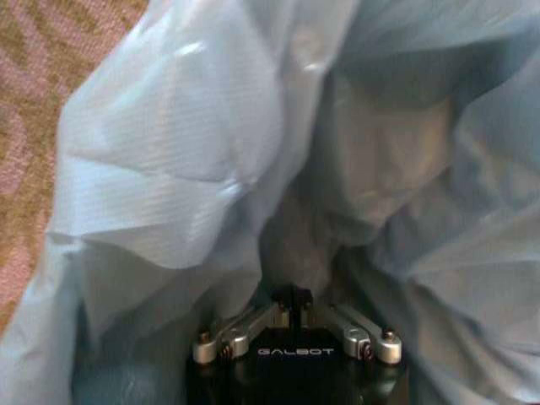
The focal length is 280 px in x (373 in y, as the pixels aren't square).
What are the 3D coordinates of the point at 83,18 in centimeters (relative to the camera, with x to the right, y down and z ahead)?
(-17.2, -13.1, 25.1)

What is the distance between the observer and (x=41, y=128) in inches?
9.79

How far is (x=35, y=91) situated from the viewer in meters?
0.245

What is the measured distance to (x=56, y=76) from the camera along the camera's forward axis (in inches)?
9.79

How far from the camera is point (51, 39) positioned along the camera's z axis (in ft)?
0.805

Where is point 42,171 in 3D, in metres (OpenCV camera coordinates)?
(-0.210, -0.025, 0.251)

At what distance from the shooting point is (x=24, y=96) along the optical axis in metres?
0.244

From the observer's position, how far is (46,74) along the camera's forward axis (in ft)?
0.808

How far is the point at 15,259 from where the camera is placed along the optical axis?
246 millimetres

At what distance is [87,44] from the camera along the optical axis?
0.253m

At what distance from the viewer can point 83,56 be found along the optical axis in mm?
253
